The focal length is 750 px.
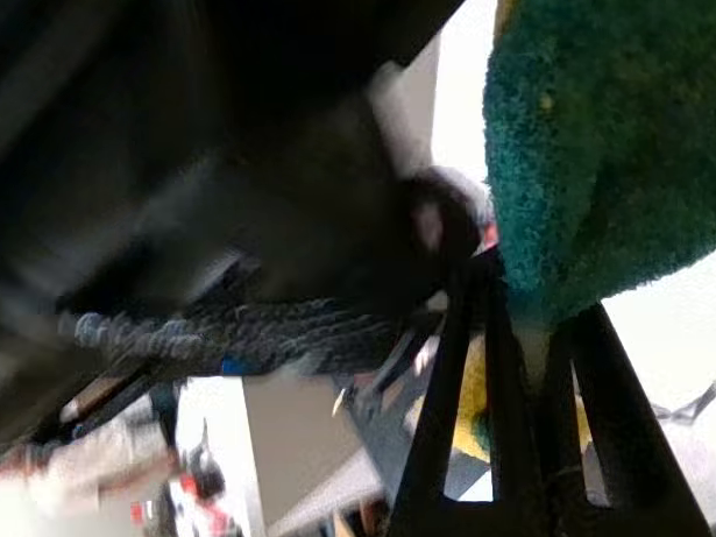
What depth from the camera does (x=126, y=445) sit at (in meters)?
3.11

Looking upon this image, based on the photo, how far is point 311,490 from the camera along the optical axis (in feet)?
5.41

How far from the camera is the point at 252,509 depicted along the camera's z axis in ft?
5.21

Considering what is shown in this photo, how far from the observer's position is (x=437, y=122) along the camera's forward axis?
1.386ft

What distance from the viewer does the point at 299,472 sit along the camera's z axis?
1610mm

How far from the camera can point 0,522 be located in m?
3.20
